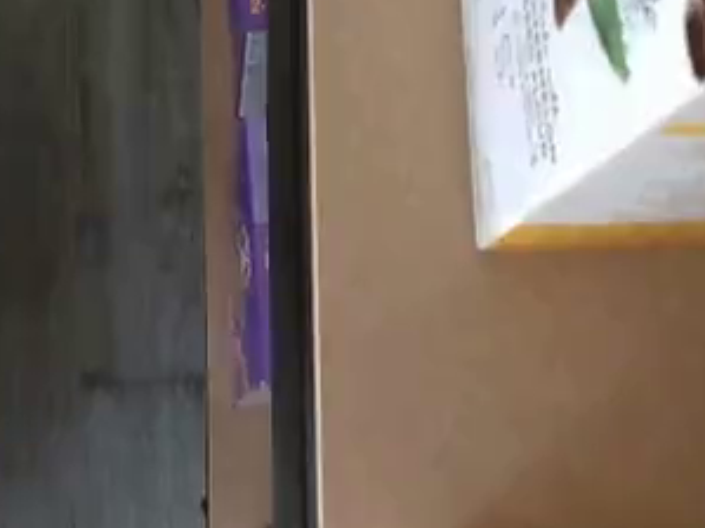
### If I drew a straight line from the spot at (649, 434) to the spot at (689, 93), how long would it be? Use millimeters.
approx. 116 mm

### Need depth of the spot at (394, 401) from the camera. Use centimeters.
approx. 25.2 cm

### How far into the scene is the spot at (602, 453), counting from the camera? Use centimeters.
approx. 25.4 cm

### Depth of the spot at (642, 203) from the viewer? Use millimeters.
approx. 216 mm

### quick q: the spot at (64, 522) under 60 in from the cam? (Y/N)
Y

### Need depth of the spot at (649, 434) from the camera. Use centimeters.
approx. 25.6 cm

